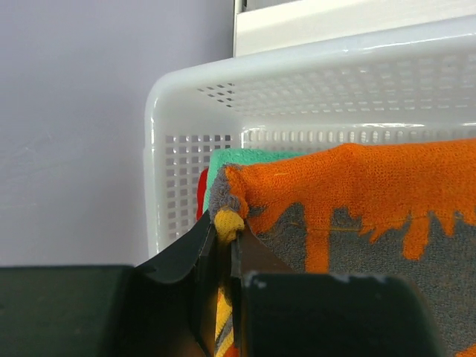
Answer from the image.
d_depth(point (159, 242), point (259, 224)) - 106 mm.
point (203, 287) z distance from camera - 66 mm.
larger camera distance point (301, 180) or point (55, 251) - Point (55, 251).
